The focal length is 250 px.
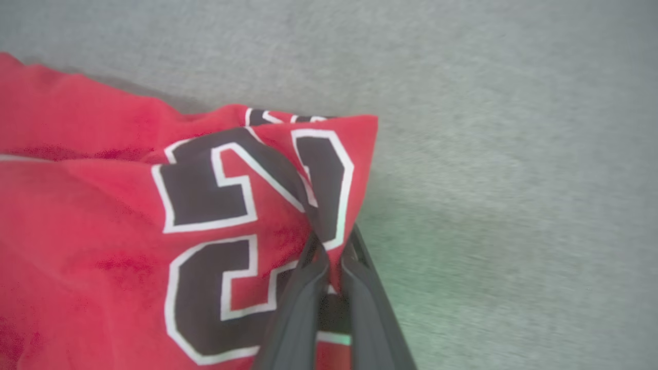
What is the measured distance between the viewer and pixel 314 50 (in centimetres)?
12.9

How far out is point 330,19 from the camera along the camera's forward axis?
0.430 ft

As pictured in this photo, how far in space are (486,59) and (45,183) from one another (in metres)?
0.219

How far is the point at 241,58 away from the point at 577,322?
8.35 inches

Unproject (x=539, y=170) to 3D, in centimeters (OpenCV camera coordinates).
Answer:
(10.4, -0.7, 12.3)

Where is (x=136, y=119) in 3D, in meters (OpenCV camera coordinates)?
(-0.088, -0.030, 0.115)

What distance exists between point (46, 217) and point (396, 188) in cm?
15.6

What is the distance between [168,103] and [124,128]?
0.023 m

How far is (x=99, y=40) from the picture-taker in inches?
5.09

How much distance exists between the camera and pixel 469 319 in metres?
0.117

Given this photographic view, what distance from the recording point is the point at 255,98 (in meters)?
0.125

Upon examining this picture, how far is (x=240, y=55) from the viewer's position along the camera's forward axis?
0.128m

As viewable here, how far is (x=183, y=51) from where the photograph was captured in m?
0.128

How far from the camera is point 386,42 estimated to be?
0.130 m

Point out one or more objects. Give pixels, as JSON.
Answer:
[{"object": "garment", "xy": [154, 216]}]
